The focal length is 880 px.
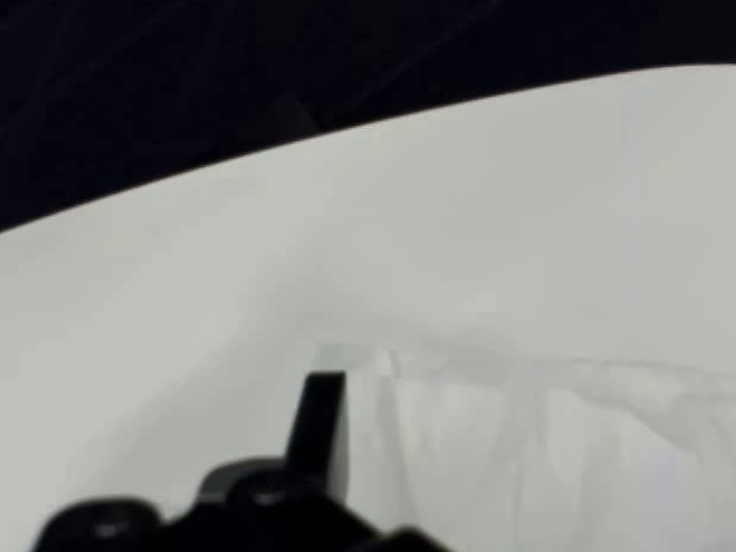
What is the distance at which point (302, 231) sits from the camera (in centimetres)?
25.0

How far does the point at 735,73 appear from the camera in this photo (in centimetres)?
24.1

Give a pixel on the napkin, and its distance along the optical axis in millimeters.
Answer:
(601, 470), 242 millimeters

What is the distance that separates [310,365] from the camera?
0.25 metres

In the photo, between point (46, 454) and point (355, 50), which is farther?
point (355, 50)

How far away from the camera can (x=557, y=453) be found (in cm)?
24.3

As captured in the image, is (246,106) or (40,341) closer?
(40,341)

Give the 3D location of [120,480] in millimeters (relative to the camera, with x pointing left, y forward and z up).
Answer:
(71, 253, -59)

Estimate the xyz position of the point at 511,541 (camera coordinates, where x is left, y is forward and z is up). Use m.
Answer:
(-0.041, 0.243, -0.075)

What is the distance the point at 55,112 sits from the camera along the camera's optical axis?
102.2 cm

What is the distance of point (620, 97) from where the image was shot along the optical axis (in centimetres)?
24.3

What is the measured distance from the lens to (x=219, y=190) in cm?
25.2

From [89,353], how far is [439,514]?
11.0 centimetres

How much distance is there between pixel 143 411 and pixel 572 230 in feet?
0.43

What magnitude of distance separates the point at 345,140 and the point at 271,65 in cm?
78.2

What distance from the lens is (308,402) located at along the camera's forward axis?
0.14m

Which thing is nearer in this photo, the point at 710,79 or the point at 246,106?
the point at 710,79

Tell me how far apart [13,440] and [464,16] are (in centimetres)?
82.5
